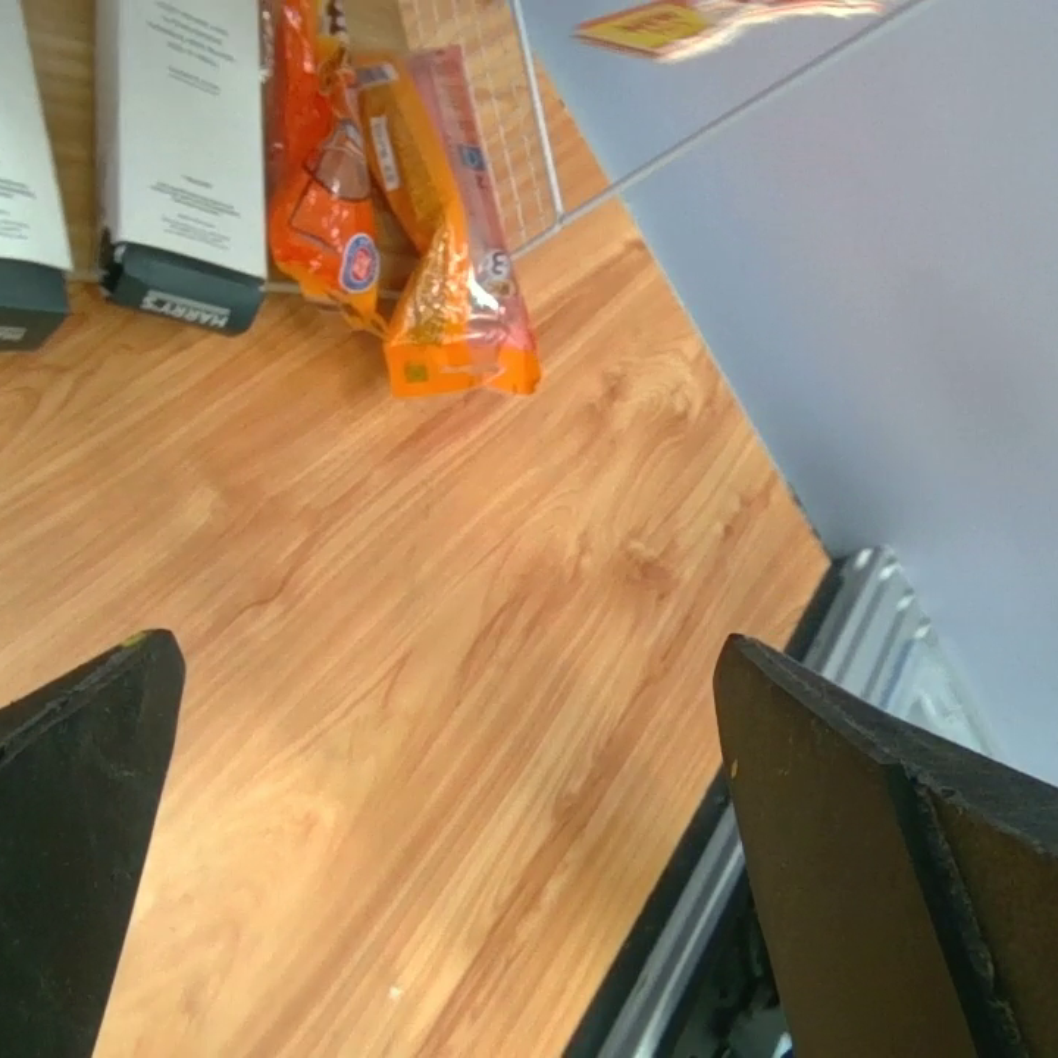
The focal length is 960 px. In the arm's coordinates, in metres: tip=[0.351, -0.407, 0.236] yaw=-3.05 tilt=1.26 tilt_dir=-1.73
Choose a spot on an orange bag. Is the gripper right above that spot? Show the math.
Orange bag: pixel (325, 244)
Spot straight below the gripper: (43, 748)
Gap right in the picture ≈ 0.067 m
Gap up in the picture ≈ 0.197 m
Picture right, in the arm's axes = (cos(yaw), sin(yaw)) = (cos(-3.05), sin(-3.05)) = (-0.996, -0.091)
Picture up, in the arm's axes = (-sin(yaw), cos(yaw)) = (0.091, -0.996)
Move = gap right · picture right + gap up · picture up = 0.067 · (-0.996, -0.091) + 0.197 · (0.091, -0.996) = (-0.049, -0.202) m
Goal = tip + move = (0.351, -0.407) + (-0.049, -0.202) = (0.302, -0.609) m
Distance to move = √((-0.049)² + (-0.202)²) = 0.208 m
Lined up (within 0.02 m)? 0.208 ≥ 0.02, so no
